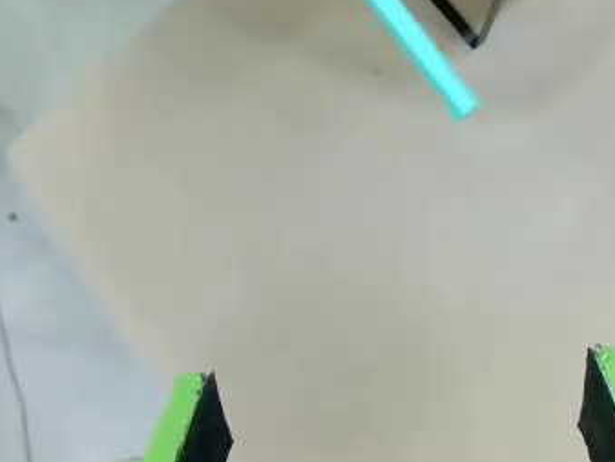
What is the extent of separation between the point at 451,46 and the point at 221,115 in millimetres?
208

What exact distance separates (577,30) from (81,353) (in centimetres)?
136.8

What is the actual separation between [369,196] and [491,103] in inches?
5.14

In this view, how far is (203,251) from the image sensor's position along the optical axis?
57.2 centimetres

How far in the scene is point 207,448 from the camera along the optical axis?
12.8 cm

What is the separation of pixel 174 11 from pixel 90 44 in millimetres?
1099

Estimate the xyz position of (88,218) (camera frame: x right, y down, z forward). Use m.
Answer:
(-0.201, -0.010, 0.587)

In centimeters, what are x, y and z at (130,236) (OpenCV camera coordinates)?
(-15.9, 0.6, 58.1)

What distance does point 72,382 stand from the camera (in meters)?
1.543

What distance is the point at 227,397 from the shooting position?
570 millimetres

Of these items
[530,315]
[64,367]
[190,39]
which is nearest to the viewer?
[530,315]

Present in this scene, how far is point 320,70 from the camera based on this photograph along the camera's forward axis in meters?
0.557

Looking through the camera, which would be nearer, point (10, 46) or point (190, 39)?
point (190, 39)

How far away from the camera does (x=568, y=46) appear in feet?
1.728

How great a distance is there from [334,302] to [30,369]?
4.183ft

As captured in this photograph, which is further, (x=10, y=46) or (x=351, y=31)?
(x=10, y=46)

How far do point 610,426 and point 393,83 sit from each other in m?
0.465

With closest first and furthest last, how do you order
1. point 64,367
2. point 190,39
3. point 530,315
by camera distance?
1. point 530,315
2. point 190,39
3. point 64,367

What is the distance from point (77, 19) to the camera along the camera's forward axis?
1.564 metres

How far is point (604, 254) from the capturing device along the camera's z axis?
52.4 centimetres

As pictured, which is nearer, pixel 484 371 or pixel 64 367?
pixel 484 371

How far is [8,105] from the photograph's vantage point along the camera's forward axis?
159.4cm

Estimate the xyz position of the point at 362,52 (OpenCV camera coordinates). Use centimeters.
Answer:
(4.6, -15.3, 55.2)
